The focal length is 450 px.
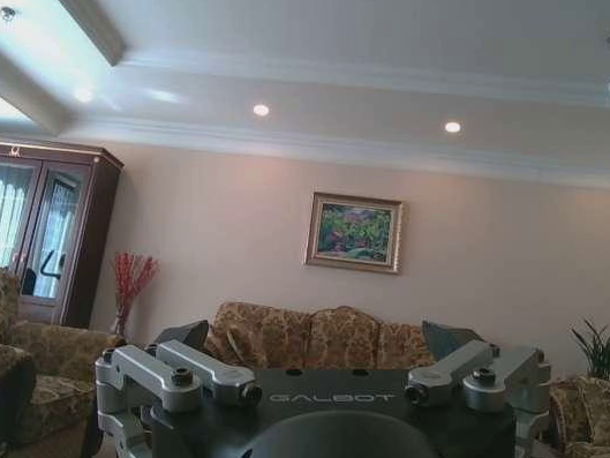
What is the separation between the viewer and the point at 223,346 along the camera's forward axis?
118.20 inches

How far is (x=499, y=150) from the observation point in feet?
12.867

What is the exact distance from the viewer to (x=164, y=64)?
3.165 m

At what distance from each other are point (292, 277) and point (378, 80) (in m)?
1.728

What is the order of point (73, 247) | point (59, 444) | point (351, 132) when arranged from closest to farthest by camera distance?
point (59, 444), point (73, 247), point (351, 132)

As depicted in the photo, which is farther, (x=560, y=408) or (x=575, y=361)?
(x=575, y=361)

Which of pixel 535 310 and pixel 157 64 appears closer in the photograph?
pixel 157 64

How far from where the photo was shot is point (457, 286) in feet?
12.396

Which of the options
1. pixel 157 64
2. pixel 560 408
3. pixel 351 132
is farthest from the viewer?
pixel 351 132

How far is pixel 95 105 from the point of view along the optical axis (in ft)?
12.958

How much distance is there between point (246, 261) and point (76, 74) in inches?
78.54

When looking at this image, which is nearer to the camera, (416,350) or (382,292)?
(416,350)

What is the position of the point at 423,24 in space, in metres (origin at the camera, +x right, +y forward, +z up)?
(0.684, 2.599, 1.179)

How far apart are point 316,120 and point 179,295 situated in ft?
6.180

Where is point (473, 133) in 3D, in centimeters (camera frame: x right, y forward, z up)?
(135.4, 365.2, 77.2)

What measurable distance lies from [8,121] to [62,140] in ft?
1.551

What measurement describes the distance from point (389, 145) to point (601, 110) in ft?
5.217

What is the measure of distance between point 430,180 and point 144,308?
270.9cm

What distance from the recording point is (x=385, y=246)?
3.861 metres

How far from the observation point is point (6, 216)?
3651mm

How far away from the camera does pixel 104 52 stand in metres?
3.026

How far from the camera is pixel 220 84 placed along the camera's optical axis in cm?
332.9

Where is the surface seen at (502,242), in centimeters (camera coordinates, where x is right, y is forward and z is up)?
(166.4, 384.4, -11.6)
